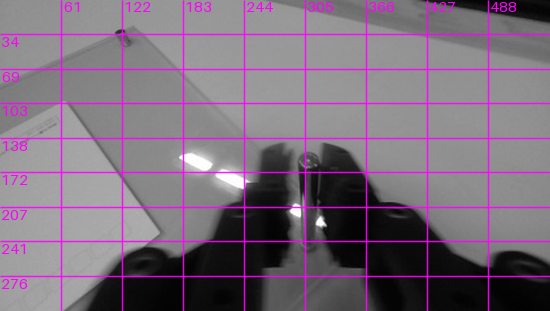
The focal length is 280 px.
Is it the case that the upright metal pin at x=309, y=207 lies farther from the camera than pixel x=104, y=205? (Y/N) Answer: N.
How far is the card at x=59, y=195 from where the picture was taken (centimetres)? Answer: 15.8 centimeters.
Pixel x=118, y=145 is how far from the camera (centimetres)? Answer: 17.6 centimeters.
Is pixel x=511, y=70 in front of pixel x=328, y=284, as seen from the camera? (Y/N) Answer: N.
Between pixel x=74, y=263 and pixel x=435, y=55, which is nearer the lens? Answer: Pixel x=74, y=263.
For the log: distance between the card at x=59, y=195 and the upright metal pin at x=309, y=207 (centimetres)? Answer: 14.7 centimeters.
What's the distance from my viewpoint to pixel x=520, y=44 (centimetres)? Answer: 23.5 centimeters.
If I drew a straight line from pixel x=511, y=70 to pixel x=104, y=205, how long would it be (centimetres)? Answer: 27.5 centimeters.
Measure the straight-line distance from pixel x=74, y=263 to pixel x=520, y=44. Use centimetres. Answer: 35.2 centimeters.
